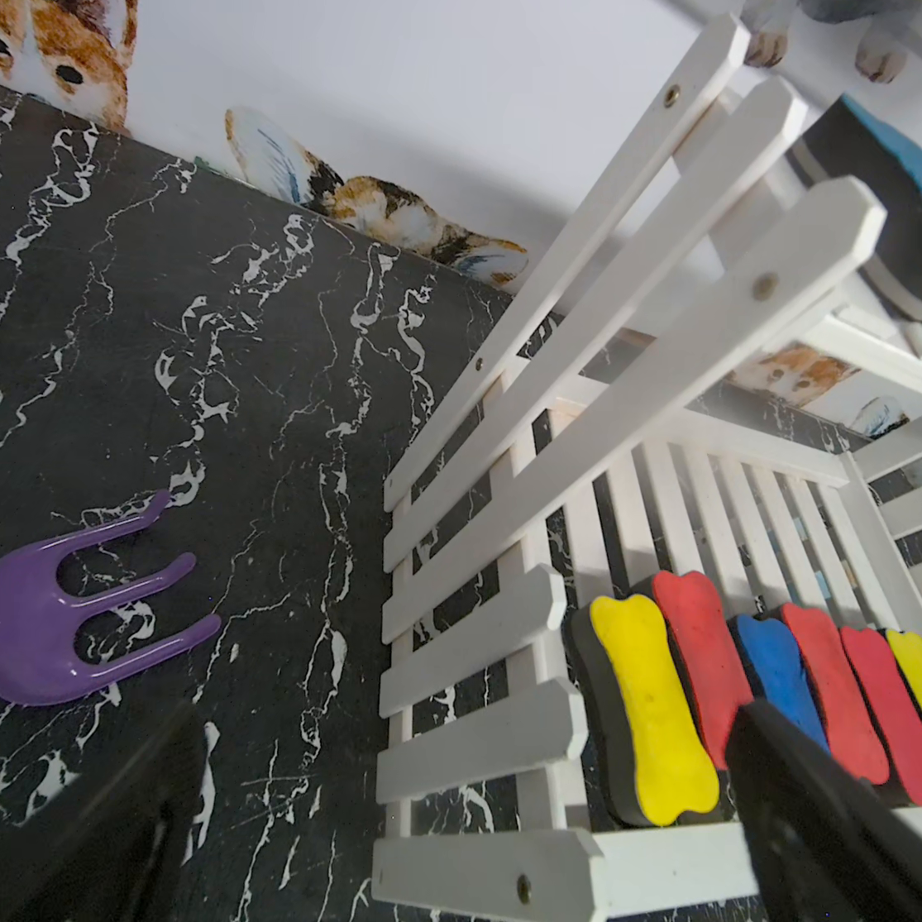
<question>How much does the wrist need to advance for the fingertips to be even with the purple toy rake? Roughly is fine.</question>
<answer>11 cm</answer>
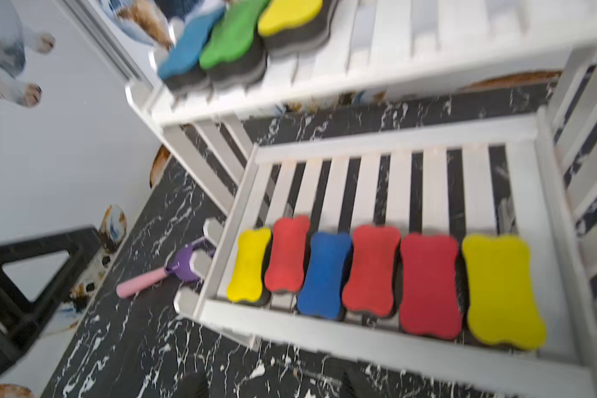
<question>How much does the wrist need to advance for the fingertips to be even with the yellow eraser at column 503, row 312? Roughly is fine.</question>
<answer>8 cm</answer>
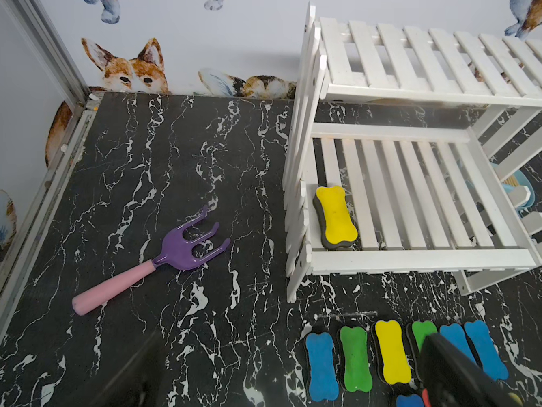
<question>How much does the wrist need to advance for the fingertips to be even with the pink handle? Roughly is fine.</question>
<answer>21 cm</answer>
